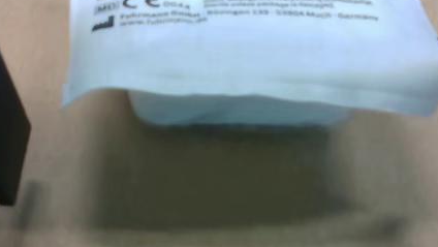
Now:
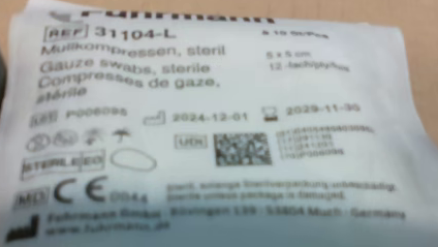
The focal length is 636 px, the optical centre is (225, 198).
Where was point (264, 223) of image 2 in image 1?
[275, 19]
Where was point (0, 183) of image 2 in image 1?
[83, 2]
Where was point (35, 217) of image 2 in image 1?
[111, 16]
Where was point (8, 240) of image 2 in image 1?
[93, 29]
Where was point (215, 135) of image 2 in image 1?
out of view
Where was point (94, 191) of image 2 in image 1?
[151, 2]
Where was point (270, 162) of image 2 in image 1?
out of view
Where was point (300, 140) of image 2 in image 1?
out of view
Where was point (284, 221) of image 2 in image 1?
[289, 18]
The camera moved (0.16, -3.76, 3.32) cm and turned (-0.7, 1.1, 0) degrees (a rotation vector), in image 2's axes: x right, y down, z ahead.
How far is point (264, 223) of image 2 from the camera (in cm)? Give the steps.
Match in image 1: (275, 19)
Lens distortion: small
With the camera's turn undone = (275, 19) rotated by (0.7, -1.1, 0) degrees = (263, 11)
Shift in y = 11 − 223 = -212 px
Pixels from centre = 11 − 198 = -187 px
Depth = (focal length × move down − pixels from centre × move ahead) ÷ shift = (636 × (-3.76) − (-187) × 3.32) ÷ (-212) = (-2391.36 − (-620.84)) ÷ (-212) = -1770.52 ÷ (-212) = 8.4 cm
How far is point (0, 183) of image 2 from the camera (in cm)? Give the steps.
Match in image 1: (83, 2)
Lens distortion: small
With the camera's turn undone = (83, 2) rotated by (0.7, -1.1, 0) degrees = (70, -7)
Shift in y = -7 − 183 = -190 px
Pixels from centre = -7 − 198 = -205 px
Depth = (focal length × move down − pixels from centre × move ahead) ÷ shift = (636 × (-3.76) − (-205) × 3.32) ÷ (-190) = (-2391.36 − (-680.6)) ÷ (-190) = -1710.76 ÷ (-190) = 9.0 cm
